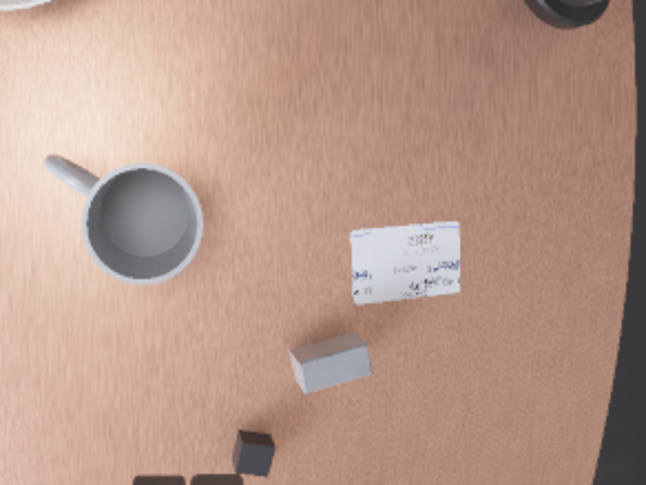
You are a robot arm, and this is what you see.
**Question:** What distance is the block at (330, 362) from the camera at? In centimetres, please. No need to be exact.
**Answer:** about 45 cm

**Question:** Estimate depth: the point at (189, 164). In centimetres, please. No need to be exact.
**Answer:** about 44 cm

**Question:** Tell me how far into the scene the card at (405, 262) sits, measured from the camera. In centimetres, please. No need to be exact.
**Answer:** about 49 cm

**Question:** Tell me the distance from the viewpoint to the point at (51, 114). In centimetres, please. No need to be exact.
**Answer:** about 41 cm

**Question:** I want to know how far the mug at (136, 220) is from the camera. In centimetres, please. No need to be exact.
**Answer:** about 43 cm

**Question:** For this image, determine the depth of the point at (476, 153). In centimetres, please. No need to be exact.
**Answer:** about 49 cm

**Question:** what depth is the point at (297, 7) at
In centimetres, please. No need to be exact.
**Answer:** about 45 cm

